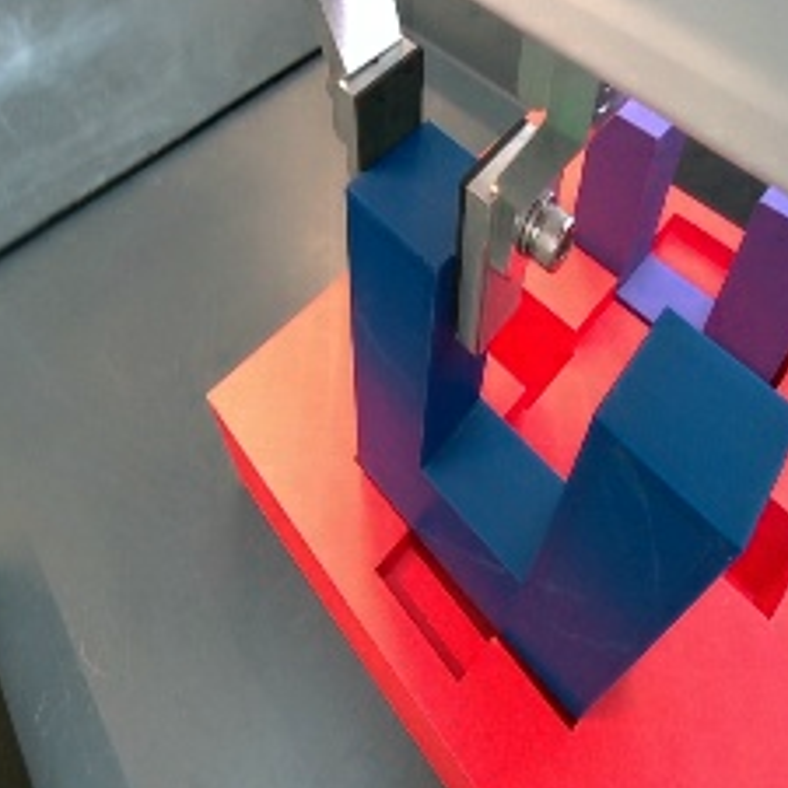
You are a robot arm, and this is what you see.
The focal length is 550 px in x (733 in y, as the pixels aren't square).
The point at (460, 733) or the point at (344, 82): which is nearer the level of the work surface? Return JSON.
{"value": "point at (460, 733)"}
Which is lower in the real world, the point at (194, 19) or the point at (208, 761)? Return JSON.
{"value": "point at (208, 761)"}
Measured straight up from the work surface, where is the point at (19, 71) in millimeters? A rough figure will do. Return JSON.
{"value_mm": 54}
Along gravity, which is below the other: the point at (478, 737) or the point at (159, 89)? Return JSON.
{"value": "point at (159, 89)"}
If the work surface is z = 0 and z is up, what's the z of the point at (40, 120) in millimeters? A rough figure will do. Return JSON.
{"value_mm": 36}
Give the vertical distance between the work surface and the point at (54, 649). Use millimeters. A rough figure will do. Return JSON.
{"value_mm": 0}
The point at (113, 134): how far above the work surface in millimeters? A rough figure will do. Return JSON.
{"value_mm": 19}
